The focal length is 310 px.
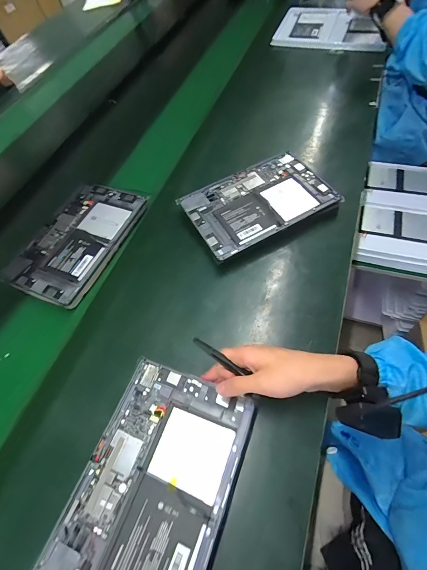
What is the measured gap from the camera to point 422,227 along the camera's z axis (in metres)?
0.738

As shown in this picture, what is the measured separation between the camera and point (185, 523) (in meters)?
0.352

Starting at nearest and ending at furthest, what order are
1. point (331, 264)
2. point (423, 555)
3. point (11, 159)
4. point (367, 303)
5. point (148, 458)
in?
1. point (423, 555)
2. point (148, 458)
3. point (331, 264)
4. point (367, 303)
5. point (11, 159)

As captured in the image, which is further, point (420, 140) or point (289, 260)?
point (420, 140)

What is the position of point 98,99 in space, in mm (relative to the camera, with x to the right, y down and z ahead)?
(-665, -1079, 1735)

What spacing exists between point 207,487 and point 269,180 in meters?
0.497

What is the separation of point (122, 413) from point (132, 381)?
40 mm

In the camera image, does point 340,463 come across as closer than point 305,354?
No

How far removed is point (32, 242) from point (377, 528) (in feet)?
2.314

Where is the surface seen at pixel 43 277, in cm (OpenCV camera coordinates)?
(-29.4, -1.5, 54.3)

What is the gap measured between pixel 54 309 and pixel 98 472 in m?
0.265

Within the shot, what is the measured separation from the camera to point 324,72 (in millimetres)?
924

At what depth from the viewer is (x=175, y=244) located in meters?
0.559

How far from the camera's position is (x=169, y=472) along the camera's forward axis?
37.9 cm

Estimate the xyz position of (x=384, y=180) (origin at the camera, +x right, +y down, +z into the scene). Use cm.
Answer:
(46.8, -28.7, 82.3)

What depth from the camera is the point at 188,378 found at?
42.6cm

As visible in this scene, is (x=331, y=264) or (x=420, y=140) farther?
(x=420, y=140)

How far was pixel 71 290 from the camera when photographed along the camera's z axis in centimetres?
52.7

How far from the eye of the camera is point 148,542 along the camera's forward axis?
0.349 metres

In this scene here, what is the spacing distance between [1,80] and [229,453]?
130.3cm

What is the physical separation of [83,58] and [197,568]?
77.55 inches

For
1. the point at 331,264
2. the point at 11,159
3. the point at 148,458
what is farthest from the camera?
the point at 11,159

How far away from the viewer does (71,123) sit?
5.429 feet
